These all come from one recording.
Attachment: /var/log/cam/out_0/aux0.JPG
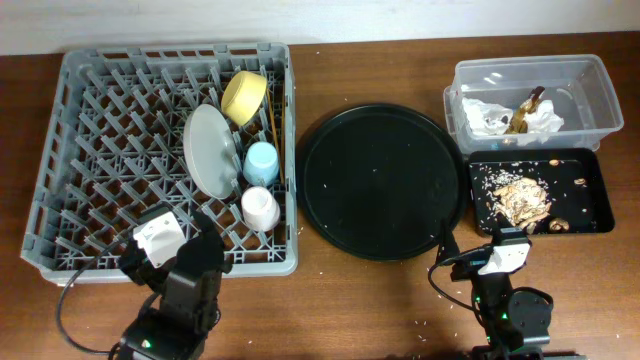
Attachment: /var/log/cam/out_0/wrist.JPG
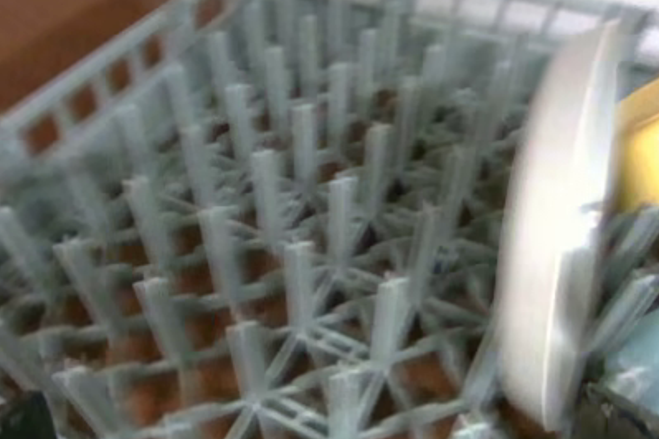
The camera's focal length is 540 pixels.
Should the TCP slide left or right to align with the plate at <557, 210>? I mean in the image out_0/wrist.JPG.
right
